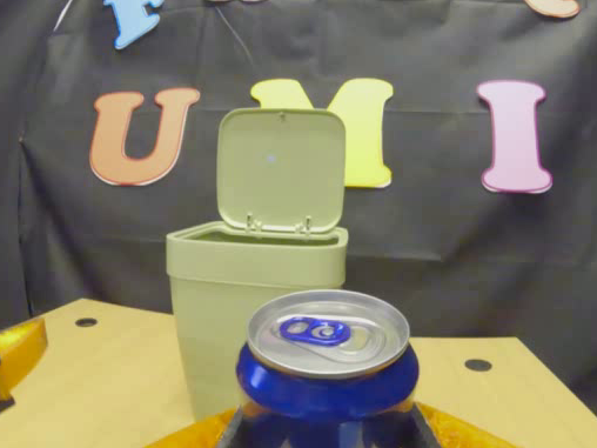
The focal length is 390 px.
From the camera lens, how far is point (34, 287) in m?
0.984

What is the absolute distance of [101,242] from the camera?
952 millimetres

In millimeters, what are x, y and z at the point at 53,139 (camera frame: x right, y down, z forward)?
(-751, -303, 942)

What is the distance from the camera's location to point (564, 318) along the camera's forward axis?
0.710 meters

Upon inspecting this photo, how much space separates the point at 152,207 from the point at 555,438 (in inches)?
39.93

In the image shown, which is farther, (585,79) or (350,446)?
(585,79)

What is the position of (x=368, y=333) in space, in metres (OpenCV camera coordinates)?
(0.022, 0.039, 0.112)

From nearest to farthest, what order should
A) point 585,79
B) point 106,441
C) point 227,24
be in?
point 106,441 → point 585,79 → point 227,24

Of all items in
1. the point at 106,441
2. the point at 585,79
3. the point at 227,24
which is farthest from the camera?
the point at 227,24

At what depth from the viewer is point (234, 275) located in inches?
14.80

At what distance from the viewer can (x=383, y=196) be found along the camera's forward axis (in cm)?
84.6

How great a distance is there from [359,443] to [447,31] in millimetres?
997

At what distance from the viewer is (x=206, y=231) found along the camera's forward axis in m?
0.519

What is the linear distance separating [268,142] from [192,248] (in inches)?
9.73

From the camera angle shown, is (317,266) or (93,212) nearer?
(317,266)

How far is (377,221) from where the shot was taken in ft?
2.785

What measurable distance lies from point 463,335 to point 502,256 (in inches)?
9.20

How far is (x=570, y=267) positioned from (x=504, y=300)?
0.613ft

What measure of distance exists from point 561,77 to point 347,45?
0.541m

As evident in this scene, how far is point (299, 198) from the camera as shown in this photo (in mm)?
564

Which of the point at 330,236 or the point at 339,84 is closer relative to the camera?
the point at 330,236

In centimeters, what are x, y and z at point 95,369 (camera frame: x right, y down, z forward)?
(-37.5, 28.7, 56.2)

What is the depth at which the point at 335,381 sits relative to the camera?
0.097 metres
